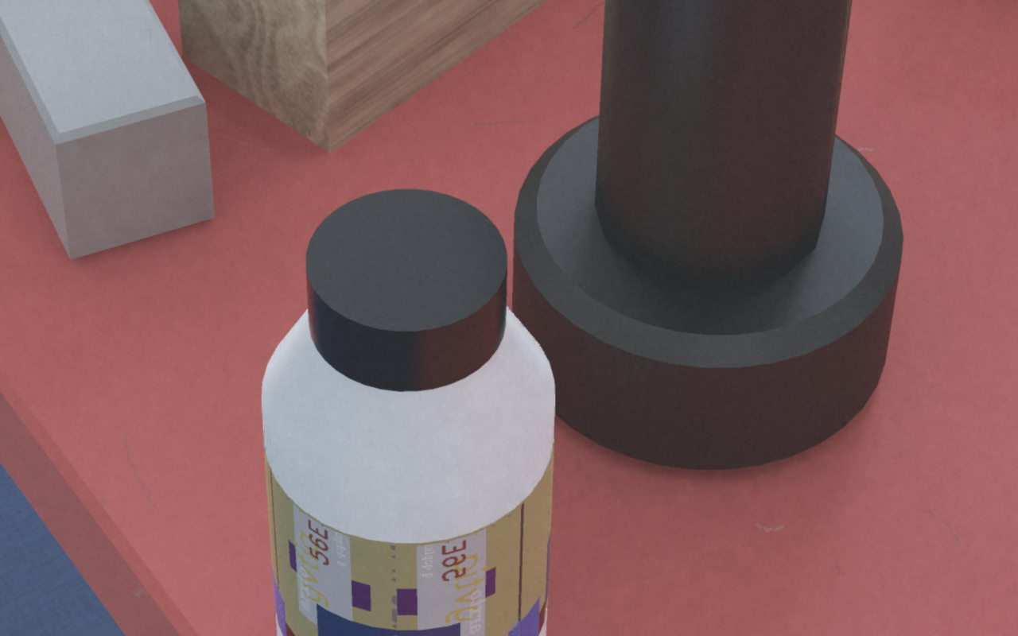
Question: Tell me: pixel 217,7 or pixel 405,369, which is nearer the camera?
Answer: pixel 405,369

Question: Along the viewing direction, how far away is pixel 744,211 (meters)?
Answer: 0.504 m

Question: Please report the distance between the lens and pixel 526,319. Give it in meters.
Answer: 0.534 m

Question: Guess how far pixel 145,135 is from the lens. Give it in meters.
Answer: 0.555 m

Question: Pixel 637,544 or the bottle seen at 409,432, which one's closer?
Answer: the bottle seen at 409,432

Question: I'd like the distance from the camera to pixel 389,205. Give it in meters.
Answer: 0.445 m

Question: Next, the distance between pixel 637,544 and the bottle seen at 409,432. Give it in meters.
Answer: 0.095 m

